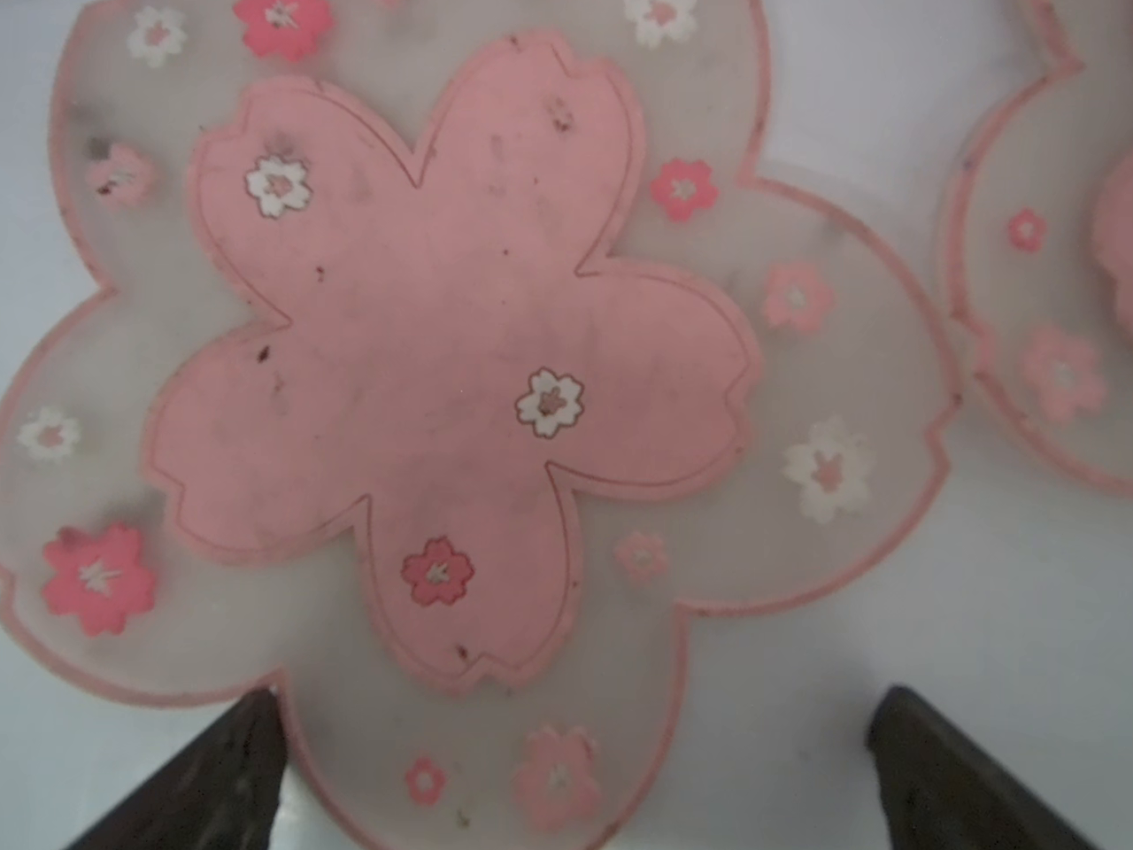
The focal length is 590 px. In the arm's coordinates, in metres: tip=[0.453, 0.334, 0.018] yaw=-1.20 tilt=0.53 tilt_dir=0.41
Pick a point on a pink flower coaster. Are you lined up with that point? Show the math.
Pink flower coaster: at (453, 361)
Spot straight below the gripper: (565, 713)
Error right in the image ≈ -0.019 m
Error up in the image ≈ 0.054 m
Image right, in the arm's axes = (cos(yaw), sin(yaw)) = (cos(-1.20), sin(-1.20)) = (0.362, -0.932)
Image up, in the arm's axes = (-sin(yaw), cos(yaw)) = (0.932, 0.362)
Move = error right × image right + error up × image up = -0.019 × (0.362, -0.932) + 0.054 × (0.932, 0.362) = (0.043, 0.037) m
Goal = tip + move = (0.453, 0.334) + (0.043, 0.037) = (0.496, 0.371) m
Length of the move = √(0.043² + 0.037²) = 0.057 m
Lined up (within 0.02 m)? 0.057 ≥ 0.02, so no
